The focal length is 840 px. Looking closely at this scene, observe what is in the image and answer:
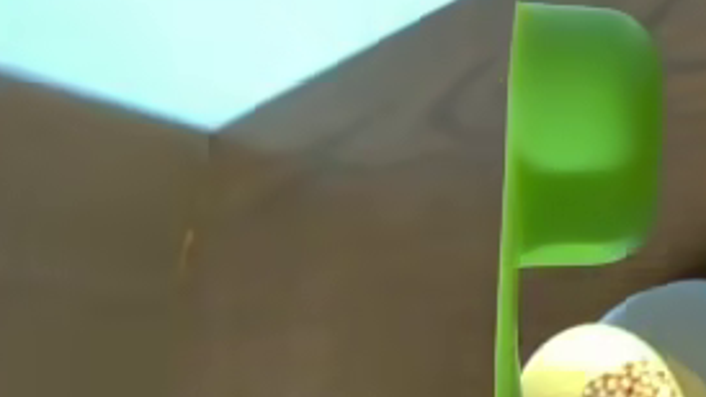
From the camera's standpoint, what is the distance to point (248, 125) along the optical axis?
3.367 feet

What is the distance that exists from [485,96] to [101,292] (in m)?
0.598

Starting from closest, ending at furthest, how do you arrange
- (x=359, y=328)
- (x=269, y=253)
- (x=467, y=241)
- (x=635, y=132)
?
1. (x=635, y=132)
2. (x=467, y=241)
3. (x=359, y=328)
4. (x=269, y=253)

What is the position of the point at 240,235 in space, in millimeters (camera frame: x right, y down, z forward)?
(-119, 42, 963)

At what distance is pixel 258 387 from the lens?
83.5 centimetres

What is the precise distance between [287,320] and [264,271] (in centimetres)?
8.5

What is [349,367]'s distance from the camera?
2.298ft

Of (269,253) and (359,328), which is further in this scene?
(269,253)

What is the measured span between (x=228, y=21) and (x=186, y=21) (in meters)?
0.042

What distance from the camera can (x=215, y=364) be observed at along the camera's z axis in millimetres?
942

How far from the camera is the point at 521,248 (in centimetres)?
12.4

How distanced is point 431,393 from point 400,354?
52 mm

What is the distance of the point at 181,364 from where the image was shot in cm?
102.4

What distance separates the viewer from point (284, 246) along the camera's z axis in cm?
86.3

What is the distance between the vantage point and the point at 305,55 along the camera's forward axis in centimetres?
85.2

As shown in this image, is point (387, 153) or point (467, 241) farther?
point (387, 153)

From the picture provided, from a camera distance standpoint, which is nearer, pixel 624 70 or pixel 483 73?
pixel 624 70

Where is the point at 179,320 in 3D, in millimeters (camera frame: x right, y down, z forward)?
(-205, 150, 1066)

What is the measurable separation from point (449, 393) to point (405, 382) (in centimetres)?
5.4

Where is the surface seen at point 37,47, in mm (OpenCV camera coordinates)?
(-322, -157, 942)

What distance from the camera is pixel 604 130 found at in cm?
12.2

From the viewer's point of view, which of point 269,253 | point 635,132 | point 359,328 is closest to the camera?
point 635,132

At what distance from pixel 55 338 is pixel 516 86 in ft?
3.166
